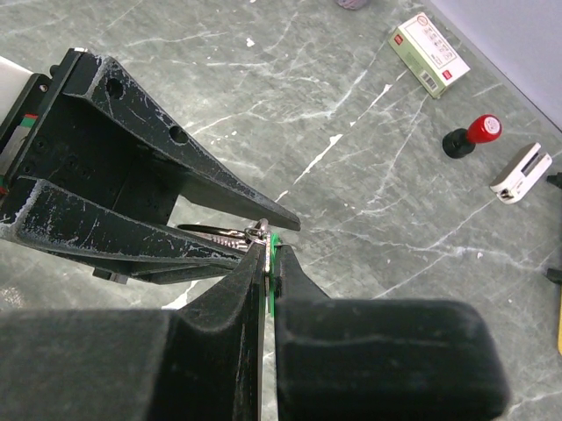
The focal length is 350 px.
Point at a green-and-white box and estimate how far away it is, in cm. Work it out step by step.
Location: (437, 66)
Edge pixels: (403, 24), (452, 84)
Span in the image = √((452 - 403)² + (84 - 24)²) = 77 px
Actual span ≈ 11.1 cm
Depth = focal length × actual span / span in the image = 350 × 11.1 / 77 = 50.5 cm
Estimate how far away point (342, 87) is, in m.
0.490
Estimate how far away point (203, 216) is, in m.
0.419
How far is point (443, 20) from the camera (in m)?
0.561
